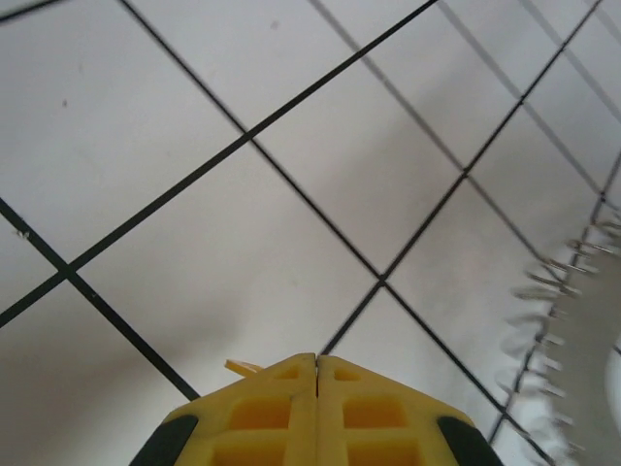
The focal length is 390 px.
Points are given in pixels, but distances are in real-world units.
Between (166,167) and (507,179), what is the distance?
0.22 meters

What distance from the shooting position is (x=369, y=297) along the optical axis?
194mm

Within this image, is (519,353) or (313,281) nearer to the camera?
(313,281)

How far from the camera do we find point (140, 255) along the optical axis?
15.7 centimetres

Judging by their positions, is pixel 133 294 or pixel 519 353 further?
pixel 519 353

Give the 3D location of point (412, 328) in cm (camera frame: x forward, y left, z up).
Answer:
(19.9, -5.4, -4.8)

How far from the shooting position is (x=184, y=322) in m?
0.16

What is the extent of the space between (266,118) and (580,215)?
0.795 feet

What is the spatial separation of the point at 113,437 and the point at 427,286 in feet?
0.53

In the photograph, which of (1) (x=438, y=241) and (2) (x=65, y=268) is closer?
(2) (x=65, y=268)

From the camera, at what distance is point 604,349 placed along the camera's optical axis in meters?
0.25

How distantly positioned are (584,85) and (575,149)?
76 mm

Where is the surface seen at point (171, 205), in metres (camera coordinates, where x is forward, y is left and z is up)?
(0.168, 0.060, 0.013)

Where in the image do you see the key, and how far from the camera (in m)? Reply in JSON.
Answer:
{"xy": [244, 368], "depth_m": 0.161}

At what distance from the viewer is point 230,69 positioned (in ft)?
0.65

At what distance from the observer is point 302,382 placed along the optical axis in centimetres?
7.6

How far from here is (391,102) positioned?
236mm

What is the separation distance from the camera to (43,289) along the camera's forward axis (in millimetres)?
141
